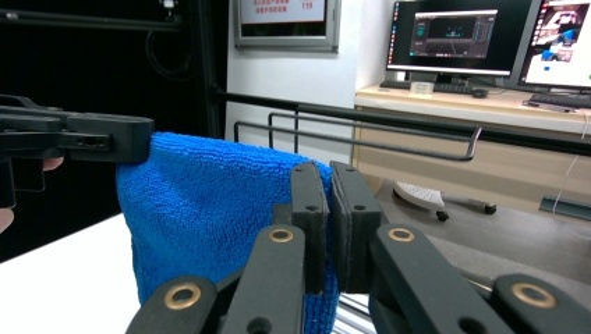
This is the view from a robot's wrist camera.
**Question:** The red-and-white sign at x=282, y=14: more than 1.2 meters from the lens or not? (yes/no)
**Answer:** Yes.

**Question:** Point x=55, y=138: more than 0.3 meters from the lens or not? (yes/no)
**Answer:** No.

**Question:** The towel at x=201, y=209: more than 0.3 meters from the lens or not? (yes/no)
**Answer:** No.

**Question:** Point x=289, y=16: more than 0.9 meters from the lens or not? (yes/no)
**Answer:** Yes.

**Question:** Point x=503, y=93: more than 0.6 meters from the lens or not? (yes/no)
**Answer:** Yes.

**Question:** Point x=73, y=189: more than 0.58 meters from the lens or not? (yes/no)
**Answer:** Yes.

